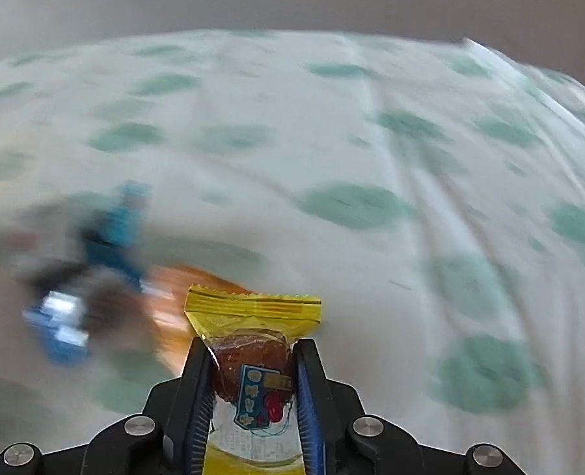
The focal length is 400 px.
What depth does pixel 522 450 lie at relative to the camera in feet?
0.479

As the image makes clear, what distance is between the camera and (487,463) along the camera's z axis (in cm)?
6.5

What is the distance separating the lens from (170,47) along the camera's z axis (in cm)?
44.9

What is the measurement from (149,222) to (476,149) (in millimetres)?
260

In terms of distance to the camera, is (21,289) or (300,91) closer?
(21,289)

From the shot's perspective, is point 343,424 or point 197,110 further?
point 197,110

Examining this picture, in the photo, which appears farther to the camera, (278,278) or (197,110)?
(197,110)

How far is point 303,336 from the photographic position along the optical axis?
0.118 metres

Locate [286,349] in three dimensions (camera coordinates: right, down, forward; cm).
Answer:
(-0.1, 3.2, 11.2)

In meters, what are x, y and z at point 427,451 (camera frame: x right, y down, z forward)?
(0.030, 0.045, 0.073)

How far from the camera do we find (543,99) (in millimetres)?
378

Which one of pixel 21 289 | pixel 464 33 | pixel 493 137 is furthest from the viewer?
pixel 464 33

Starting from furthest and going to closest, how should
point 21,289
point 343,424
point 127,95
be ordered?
1. point 127,95
2. point 21,289
3. point 343,424

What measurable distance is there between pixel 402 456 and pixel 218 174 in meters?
0.232

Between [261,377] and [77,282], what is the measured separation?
0.413 feet

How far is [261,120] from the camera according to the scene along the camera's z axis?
320 millimetres

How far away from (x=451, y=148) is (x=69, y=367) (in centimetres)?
30.7

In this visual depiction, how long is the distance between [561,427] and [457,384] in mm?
66

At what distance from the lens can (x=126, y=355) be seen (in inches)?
6.93

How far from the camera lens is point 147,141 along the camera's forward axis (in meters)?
0.299

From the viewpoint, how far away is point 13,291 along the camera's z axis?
7.72 inches

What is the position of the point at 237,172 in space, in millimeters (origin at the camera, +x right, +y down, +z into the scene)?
(-38, -45, 273)
